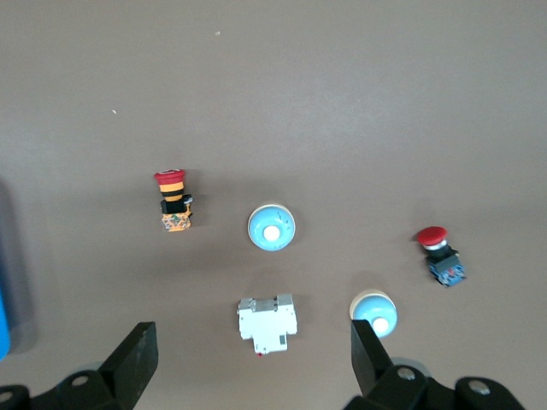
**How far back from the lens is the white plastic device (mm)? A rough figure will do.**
444 millimetres, roughly.

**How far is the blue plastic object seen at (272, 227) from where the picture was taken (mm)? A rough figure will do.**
I'd say 416 millimetres.

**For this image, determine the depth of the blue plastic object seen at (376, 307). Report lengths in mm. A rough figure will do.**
Around 448 millimetres.

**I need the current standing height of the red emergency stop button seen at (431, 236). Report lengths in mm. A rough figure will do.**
I'd say 30 millimetres.

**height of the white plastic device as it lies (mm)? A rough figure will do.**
I'd say 36 millimetres.

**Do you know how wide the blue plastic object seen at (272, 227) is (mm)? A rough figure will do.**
roughly 61 millimetres

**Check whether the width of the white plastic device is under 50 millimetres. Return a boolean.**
False

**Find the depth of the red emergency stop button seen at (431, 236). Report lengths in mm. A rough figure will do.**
Around 440 millimetres.

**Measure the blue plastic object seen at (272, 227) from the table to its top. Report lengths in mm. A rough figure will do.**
Its top is 41 millimetres up.

